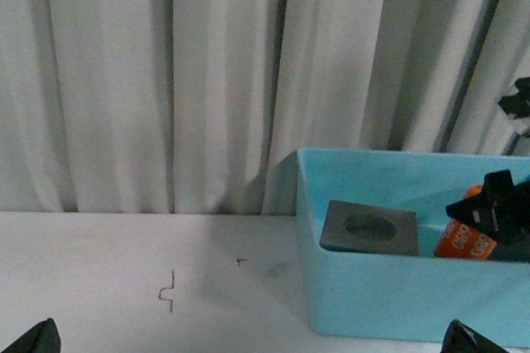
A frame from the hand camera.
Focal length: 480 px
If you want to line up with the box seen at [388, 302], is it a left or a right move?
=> Right
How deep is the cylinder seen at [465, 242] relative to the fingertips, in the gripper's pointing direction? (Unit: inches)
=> Approximately 11.8 in
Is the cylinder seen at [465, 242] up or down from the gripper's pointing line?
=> Down
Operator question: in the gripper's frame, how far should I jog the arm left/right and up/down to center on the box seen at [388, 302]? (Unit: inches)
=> 6.5 in to the right and 8.0 in down
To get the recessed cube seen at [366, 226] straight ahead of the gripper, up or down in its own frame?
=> Down
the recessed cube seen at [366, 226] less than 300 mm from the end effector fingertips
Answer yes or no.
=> No
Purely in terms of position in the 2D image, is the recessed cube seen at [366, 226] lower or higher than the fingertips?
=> Higher
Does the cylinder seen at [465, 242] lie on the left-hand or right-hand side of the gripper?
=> Right
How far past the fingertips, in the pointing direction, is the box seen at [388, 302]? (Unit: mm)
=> Approximately 257 mm
